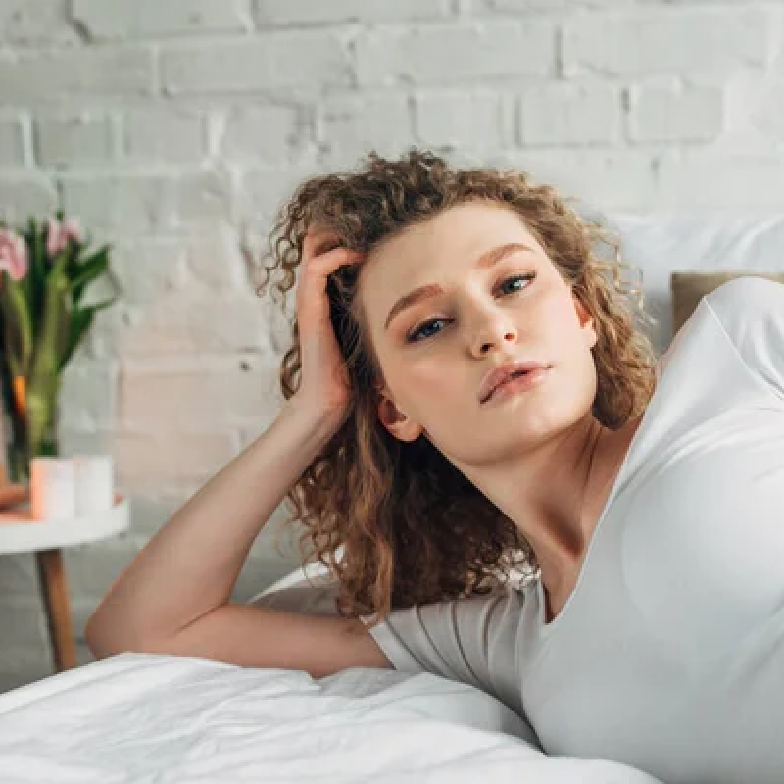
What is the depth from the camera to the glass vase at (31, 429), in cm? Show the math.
Edges: (19, 378), (24, 483)
Actual size across the line of sight ≈ 18.5 cm
Apparent size = √((24 − 19)² + (483 − 378)²) = 105 px
Focal length ≈ 1220 px
Distance = focal length × actual size / apparent size = 1220 × 18.5 / 105 = 215.0 cm
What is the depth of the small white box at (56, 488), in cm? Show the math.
Edges: (53, 457), (53, 519)
Actual size across the line of sight ≈ 10.1 cm
Apparent size = 519 − 457 = 62 px
Distance = focal length × actual size / apparent size = 1220 × 10.1 / 62 = 198.7 cm
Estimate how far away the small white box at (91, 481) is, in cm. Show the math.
Edges: (93, 454), (97, 514)
Actual size across the line of sight ≈ 10.0 cm
Apparent size = √((97 − 93)² + (514 − 454)²) = 60 px
Distance = focal length × actual size / apparent size = 1220 × 10.0 / 60 = 203.3 cm
